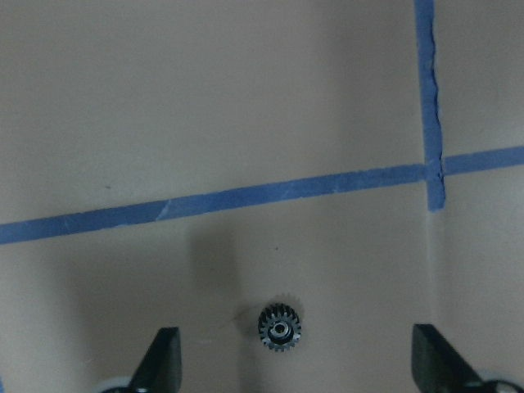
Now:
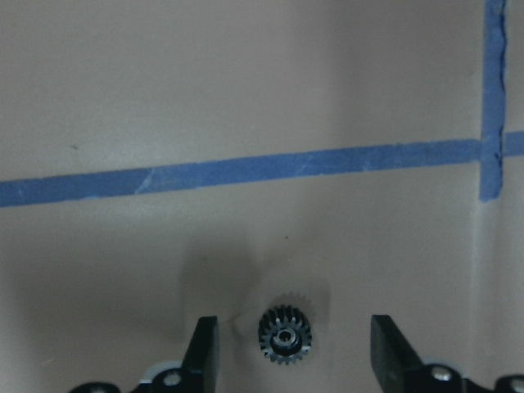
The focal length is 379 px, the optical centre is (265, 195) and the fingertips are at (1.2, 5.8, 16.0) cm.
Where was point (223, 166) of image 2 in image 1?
[224, 195]
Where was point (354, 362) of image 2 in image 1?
[337, 348]
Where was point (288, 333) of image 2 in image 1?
[282, 326]
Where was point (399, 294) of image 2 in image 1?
[370, 290]
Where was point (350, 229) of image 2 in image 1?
[326, 240]
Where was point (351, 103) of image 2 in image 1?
[321, 141]
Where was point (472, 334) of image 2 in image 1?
[435, 320]
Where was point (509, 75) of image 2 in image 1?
[442, 113]
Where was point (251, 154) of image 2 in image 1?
[245, 185]
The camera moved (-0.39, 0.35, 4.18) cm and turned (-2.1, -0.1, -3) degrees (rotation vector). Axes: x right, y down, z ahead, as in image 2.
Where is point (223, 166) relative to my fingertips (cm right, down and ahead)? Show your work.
In image 1: (224, 195)
Lens distortion: small
With the camera's turn undone = (224, 195) rotated by (2.1, 0.1, 3) degrees = (225, 179)
Disparity in y = 179 - 166 = 13 px
Pixels from centre = 179 - 195 = -16 px
Depth = (focal length * move down - pixels from centre * move ahead) / disparity = (379 * 0.35 - (-16) * 4.18) / 13 = (132.65 - (-66.88)) / 13 = 199.53 / 13 = 15.3 cm
Right of the camera = (x - centre x) * depth / focal length = (223 - 265) * 15.3 / 379 = -1.7 cm
Down from the camera = (y - centre y) * depth / focal length = (166 - 195) * 15.3 / 379 = -1.2 cm
Offset = (right, down, depth) - fingertips = (-1.7, -1.2, 15.3) - (1.2, 5.8, 16.0) = (-2.9, -7.0, -0.7) cm
Between the fingers? no
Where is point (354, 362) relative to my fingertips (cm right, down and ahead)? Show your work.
In image 1: (337, 348)
Lens distortion: small
With the camera's turn undone = (337, 348) rotated by (2.1, 0.1, 3) degrees = (329, 336)
Disparity in y = 336 - 362 = -26 px
Pixels from centre = 336 - 195 = 141 px
Depth = (focal length * move down - pixels from centre * move ahead) / disparity = (379 * 0.35 - 141 * 4.18) / (-26) = (132.65 - 589.38) / (-26) = -456.73 / (-26) = 17.6 cm
Right of the camera = (x - centre x) * depth / focal length = (354 - 265) * 17.6 / 379 = 4.1 cm
Down from the camera = (y - centre y) * depth / focal length = (362 - 195) * 17.6 / 379 = 7.8 cm
Offset = (right, down, depth) - fingertips = (4.1, 7.8, 17.6) - (1.2, 5.8, 16.0) = (2.9, 2.0, 1.6) cm
Between the fingers? no
